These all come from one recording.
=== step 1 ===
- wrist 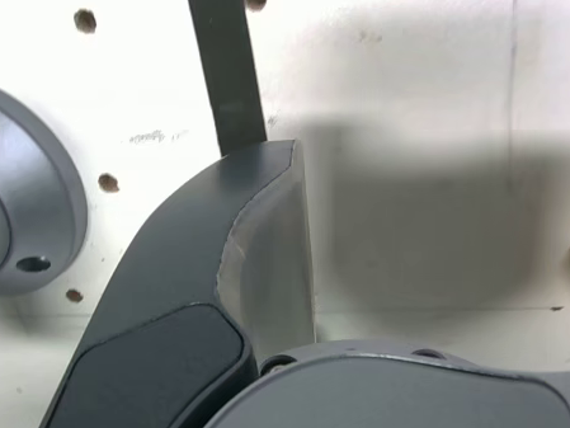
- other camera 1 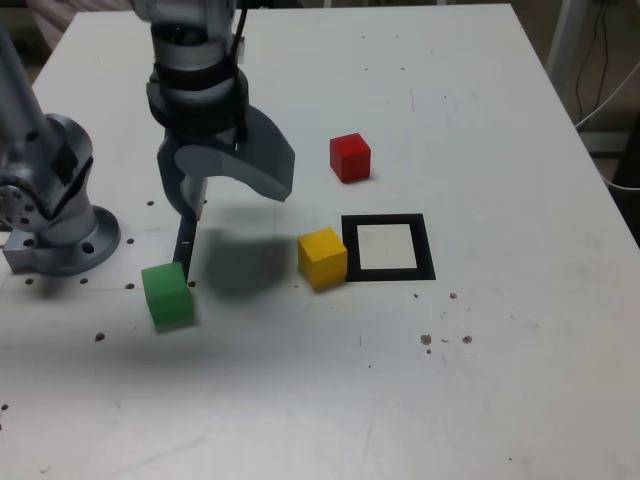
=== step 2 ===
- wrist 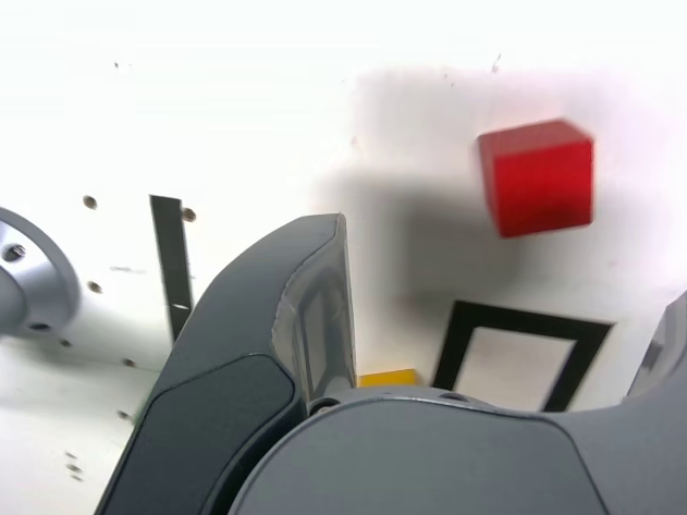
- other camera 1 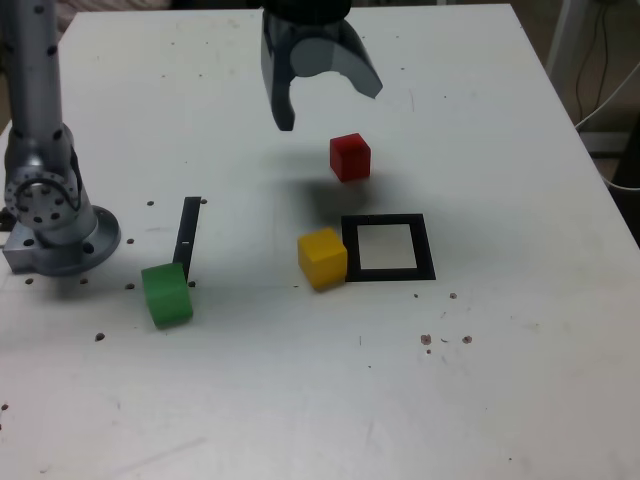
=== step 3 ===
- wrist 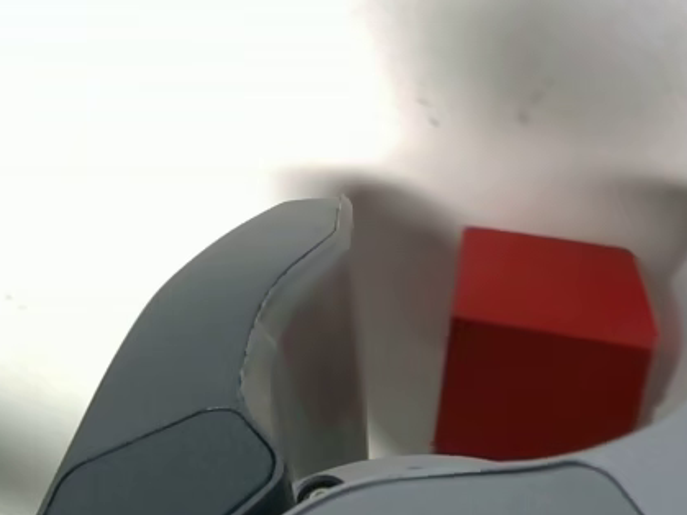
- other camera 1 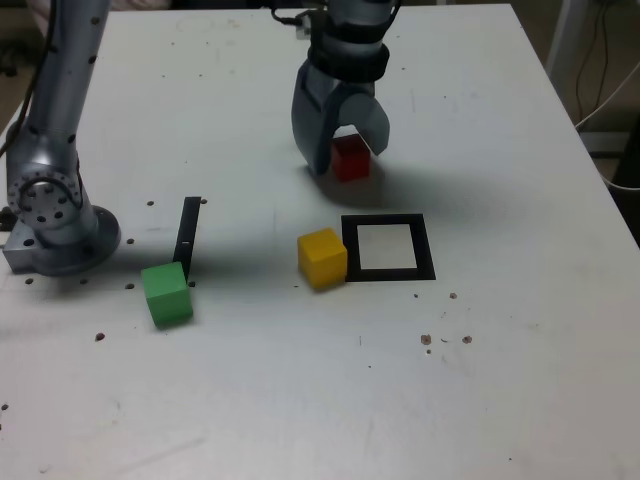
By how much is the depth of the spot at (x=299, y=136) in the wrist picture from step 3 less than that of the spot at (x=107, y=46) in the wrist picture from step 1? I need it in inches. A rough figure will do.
1
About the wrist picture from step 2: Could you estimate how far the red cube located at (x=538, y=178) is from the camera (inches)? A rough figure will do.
7
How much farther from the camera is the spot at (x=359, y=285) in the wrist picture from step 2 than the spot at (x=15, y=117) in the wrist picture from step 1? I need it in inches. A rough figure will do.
3
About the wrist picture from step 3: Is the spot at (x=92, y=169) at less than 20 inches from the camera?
yep
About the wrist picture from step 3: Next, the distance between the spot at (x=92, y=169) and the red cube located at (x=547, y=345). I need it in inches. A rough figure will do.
5
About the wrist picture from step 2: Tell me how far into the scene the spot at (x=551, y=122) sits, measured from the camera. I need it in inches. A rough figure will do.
8
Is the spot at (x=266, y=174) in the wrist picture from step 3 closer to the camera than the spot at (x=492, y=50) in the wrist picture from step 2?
yep
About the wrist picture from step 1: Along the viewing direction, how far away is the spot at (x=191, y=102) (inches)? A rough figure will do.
8
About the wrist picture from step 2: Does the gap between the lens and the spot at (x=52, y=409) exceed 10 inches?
yep
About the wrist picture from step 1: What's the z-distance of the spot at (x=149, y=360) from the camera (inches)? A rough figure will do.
3
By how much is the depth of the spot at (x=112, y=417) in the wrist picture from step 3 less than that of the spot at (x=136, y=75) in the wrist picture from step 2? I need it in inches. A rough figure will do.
6
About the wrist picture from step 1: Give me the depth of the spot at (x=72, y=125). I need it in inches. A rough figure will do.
8
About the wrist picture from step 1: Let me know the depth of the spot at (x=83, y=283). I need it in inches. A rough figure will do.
10
